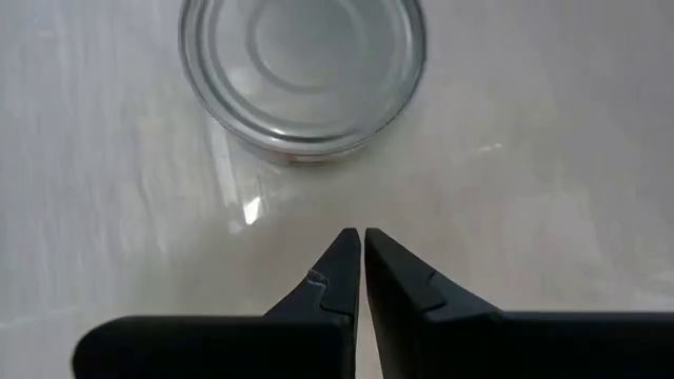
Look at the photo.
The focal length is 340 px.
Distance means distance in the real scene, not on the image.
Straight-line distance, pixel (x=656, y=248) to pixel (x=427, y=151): 120 millimetres.
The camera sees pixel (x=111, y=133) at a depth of 148 millimetres.
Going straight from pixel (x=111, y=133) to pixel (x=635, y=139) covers 247 millimetres.
